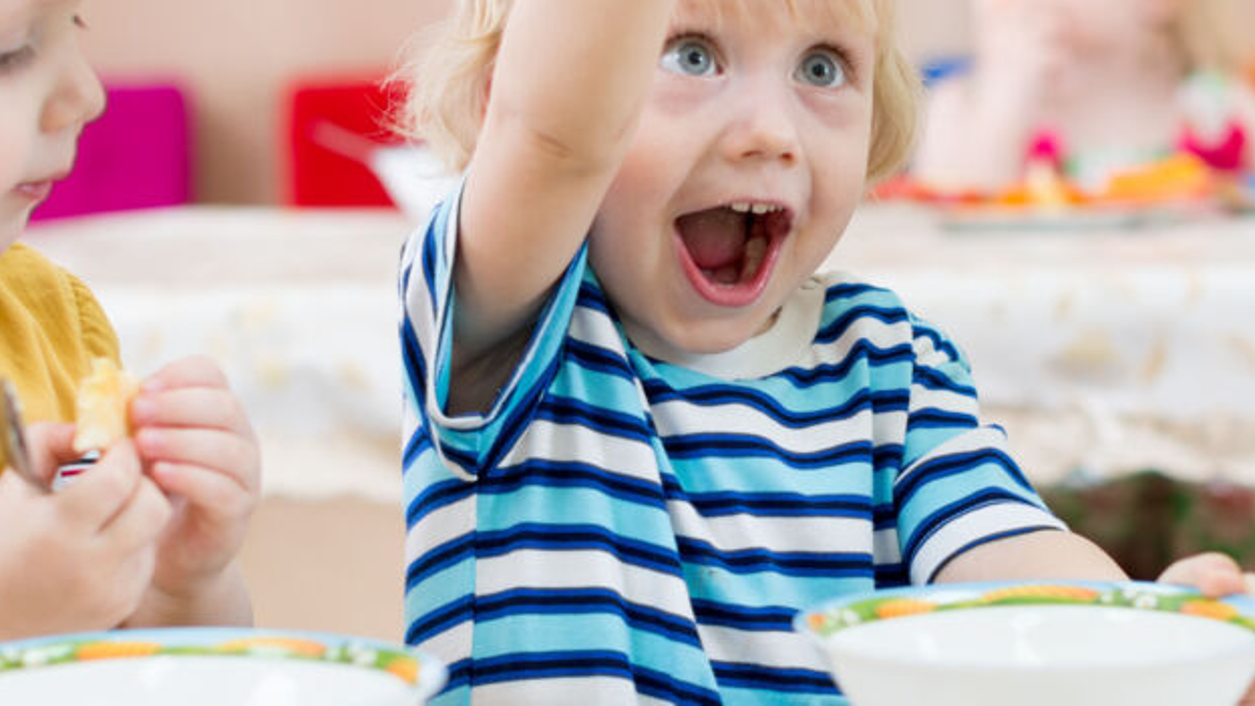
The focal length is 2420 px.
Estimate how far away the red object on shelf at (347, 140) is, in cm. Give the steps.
Endpoints: (342, 76), (342, 209)
Real size: about 20.4 cm
Apparent size = 209 - 76 = 133 px
Depth = focal length * real size / apparent size = 2420 * 20.4 / 133 = 371.2 cm
